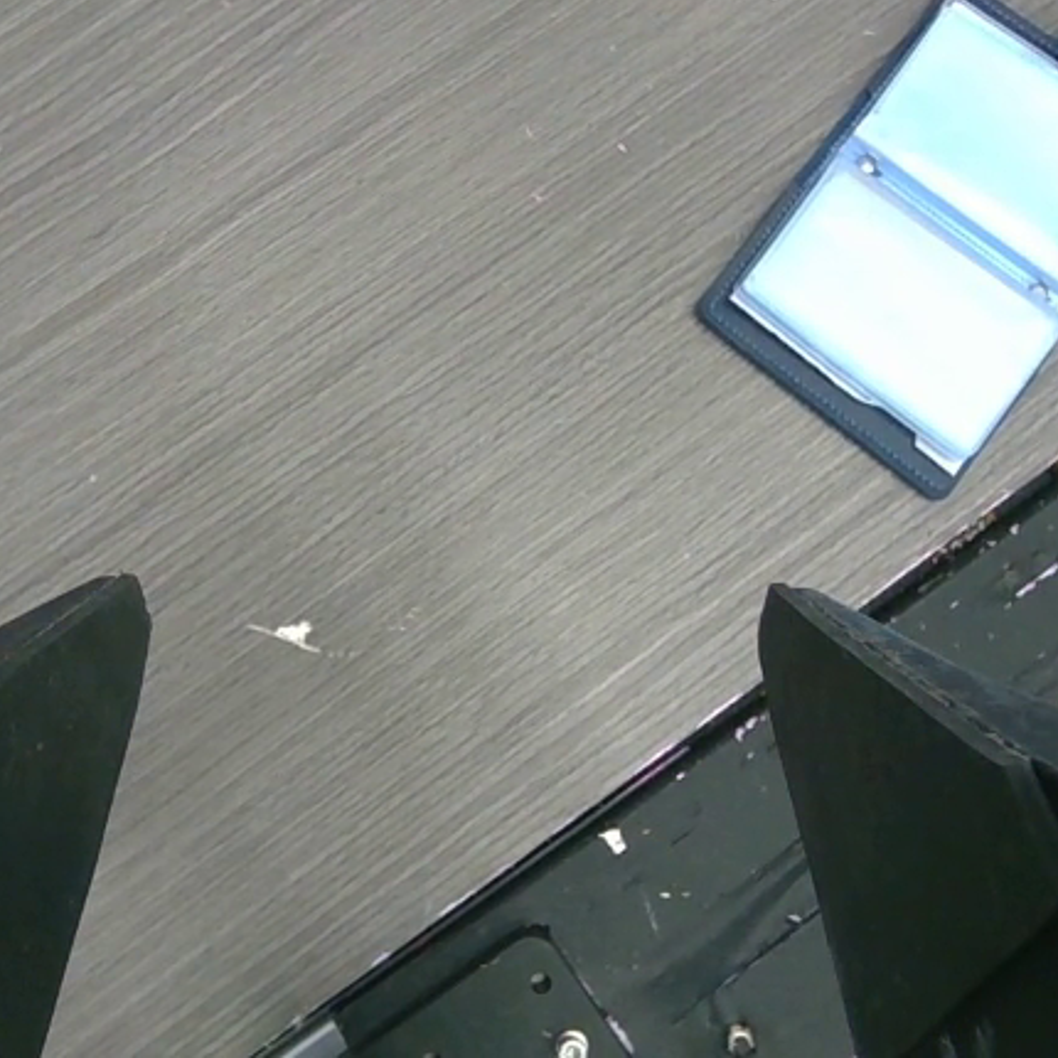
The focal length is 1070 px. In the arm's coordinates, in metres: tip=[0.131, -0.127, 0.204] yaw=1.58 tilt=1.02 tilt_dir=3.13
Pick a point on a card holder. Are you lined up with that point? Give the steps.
Card holder: pixel (916, 271)
Where the gripper would land if it went straight down: (438, 617)
Gap right in the image ~ 0.157 m
Gap up in the image ~ 0.114 m
Image right, in the arm's axes = (cos(yaw), sin(yaw)) = (cos(1.58), sin(1.58)) = (-0.009, 1.000)
Image up, in the arm's axes = (-sin(yaw), cos(yaw)) = (-1.000, -0.009)
Move = gap right * image right + gap up * image up = 0.157 * (-0.009, 1.000) + 0.114 * (-1.000, -0.009) = (-0.115, 0.156) m
Target = tip + move = (0.131, -0.127) + (-0.115, 0.156) = (0.016, 0.029) m
Length of the move = sqrt((-0.115)**2 + 0.156**2) = 0.194 m
Lined up (within 0.02 m)? 0.194 >= 0.02, so no
